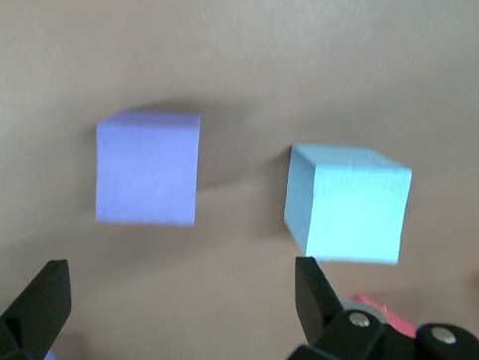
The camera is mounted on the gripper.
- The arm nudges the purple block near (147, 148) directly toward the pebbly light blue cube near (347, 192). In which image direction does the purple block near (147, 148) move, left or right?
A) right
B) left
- A
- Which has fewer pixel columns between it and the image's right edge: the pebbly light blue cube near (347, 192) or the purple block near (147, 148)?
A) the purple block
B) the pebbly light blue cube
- B
